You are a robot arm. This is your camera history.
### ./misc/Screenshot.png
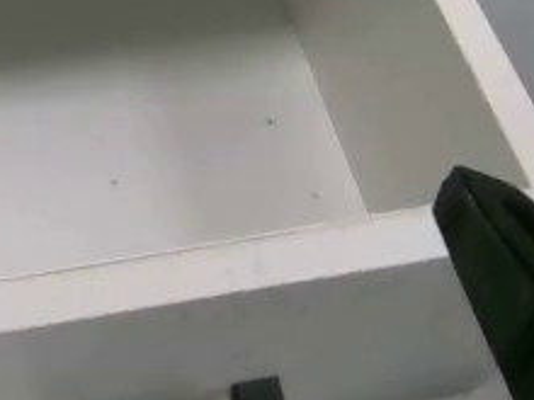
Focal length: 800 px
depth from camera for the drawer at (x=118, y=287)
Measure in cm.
24.7
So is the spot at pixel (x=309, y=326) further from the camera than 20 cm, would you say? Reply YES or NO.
YES
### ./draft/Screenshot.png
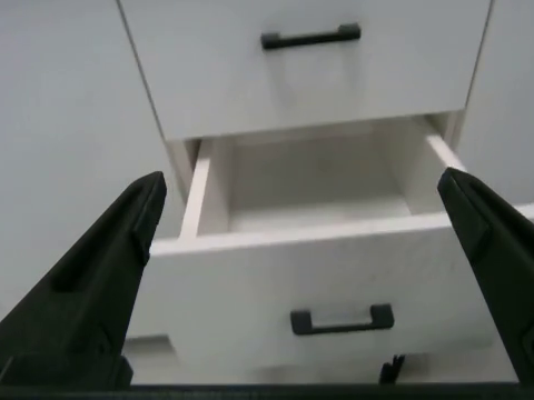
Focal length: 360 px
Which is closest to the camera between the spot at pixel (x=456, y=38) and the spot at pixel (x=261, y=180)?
spot at pixel (x=456, y=38)
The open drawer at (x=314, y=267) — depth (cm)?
33.6
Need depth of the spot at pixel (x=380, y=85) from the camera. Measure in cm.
40.2
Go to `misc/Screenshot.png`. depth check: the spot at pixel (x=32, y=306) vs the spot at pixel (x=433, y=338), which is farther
spot at pixel (x=433, y=338)
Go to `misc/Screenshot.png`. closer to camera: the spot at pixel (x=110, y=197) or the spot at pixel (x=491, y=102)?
spot at pixel (x=491, y=102)
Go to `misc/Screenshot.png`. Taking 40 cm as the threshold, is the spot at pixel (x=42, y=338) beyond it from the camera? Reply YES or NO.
NO
